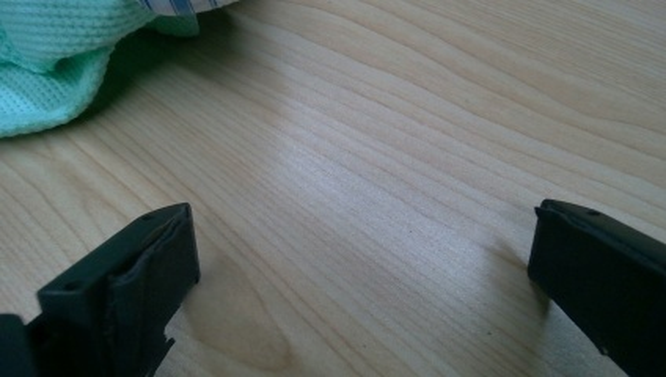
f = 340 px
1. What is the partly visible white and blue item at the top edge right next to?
The green textured cloth
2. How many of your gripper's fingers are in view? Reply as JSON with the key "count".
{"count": 2}
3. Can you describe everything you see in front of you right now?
I see a light wood-grain surface with a green textured cloth in the upper left corner, next to part of a white and blue item that is cut off by the top edge. My two black gripper fingers reach in from the lower left and lower right, and there is nothing between them but the bare surface.
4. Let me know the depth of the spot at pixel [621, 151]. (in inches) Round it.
around 4 inches
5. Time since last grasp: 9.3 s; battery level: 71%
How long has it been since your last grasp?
It has been 9.3 s since my last grasp.
